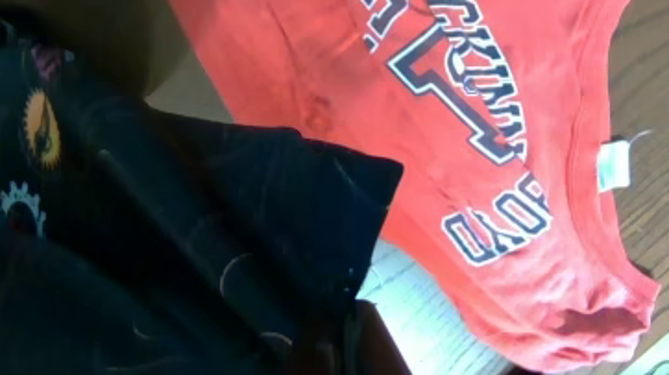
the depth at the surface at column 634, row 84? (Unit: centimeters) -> 40.1 cm
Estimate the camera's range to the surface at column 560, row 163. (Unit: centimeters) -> 40.1 cm
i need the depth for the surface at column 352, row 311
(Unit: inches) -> 3.6 in
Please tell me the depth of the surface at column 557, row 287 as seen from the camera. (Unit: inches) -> 16.7 in
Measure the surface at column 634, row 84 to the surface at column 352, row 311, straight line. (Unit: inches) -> 15.0 in
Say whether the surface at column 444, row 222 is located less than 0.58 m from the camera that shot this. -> yes
